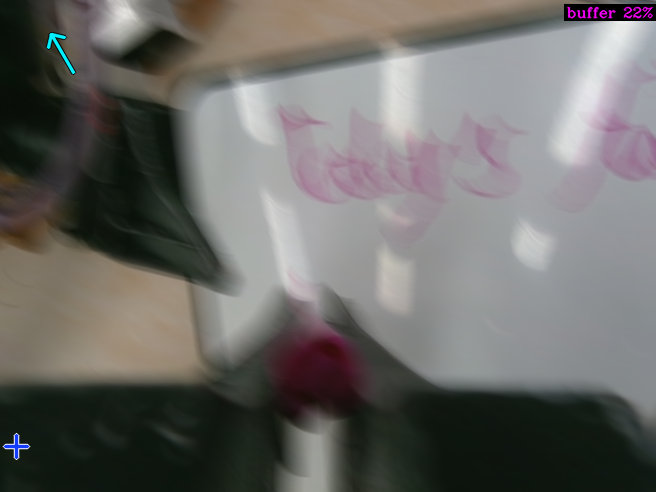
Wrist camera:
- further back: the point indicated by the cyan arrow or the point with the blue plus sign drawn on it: The point indicated by the cyan arrow.
